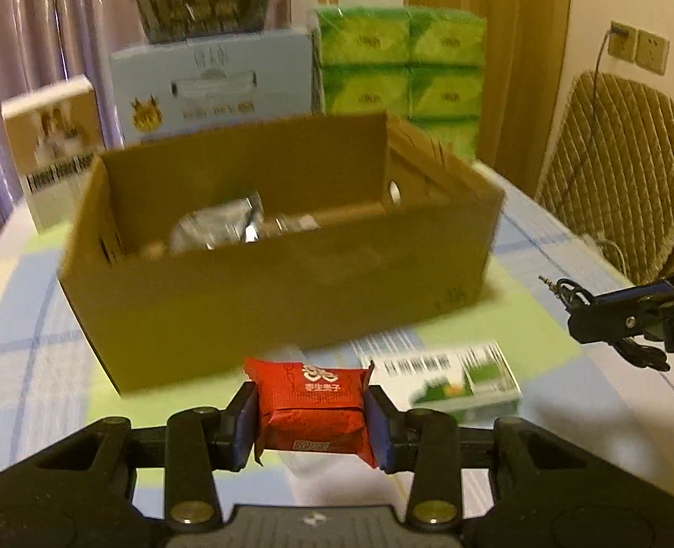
(1) ok so the spot at [450, 242] and the spot at [496, 92], which one is further away from the camera in this shot
[1] the spot at [496, 92]
[2] the spot at [450, 242]
Solution: [1] the spot at [496, 92]
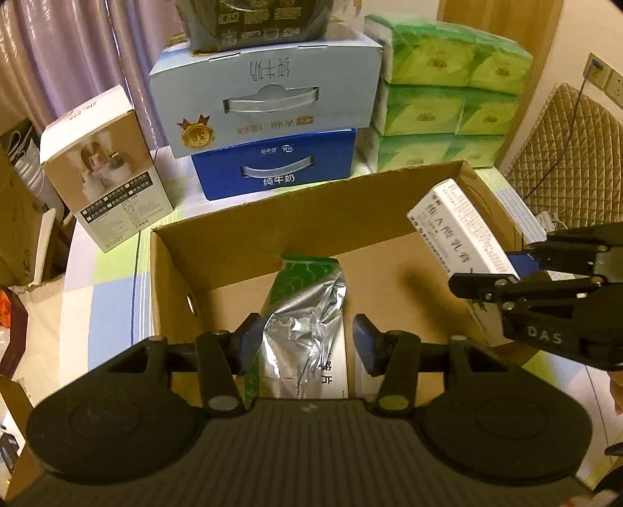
(2) ok so the spot at [306, 411] and the spot at [437, 339], which one is further away from the camera in this shot
[1] the spot at [306, 411]
[2] the spot at [437, 339]
Solution: [2] the spot at [437, 339]
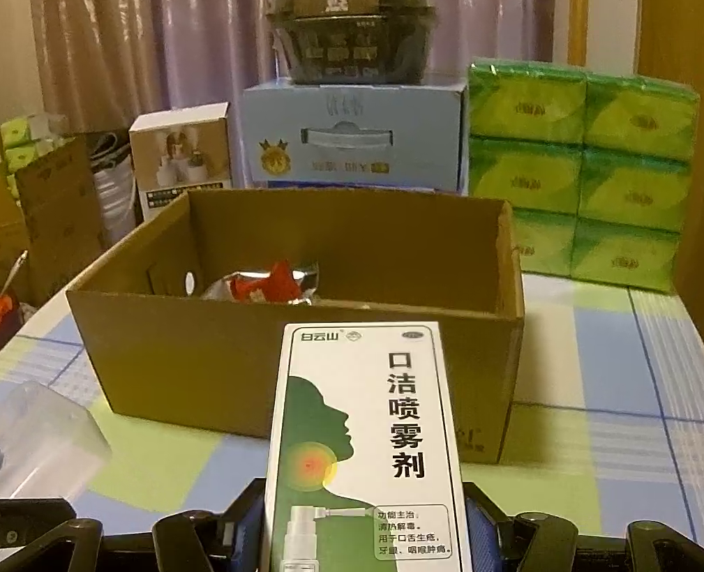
(3) ok so the spot at [58, 53] and the spot at [616, 173], which one is further away from the camera in this shot
[1] the spot at [58, 53]
[2] the spot at [616, 173]
Solution: [1] the spot at [58, 53]
